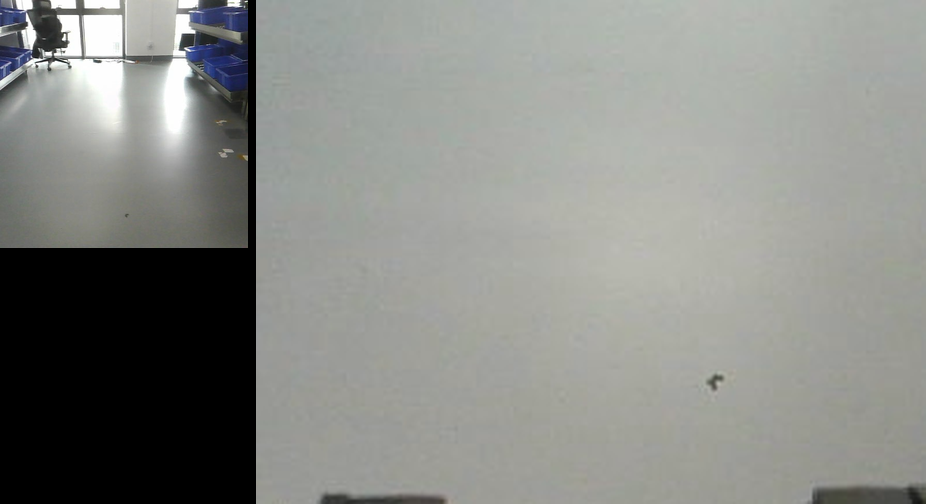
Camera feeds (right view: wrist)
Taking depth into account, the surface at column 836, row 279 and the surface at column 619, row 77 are 0.5 m apart.
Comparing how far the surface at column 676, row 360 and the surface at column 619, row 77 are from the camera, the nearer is the surface at column 676, row 360.
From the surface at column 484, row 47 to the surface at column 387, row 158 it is 0.3 m.
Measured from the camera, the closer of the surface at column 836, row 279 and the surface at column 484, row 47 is the surface at column 836, row 279.
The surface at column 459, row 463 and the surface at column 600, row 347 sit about 0.2 m from each other.
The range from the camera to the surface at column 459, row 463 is 1.4 m.
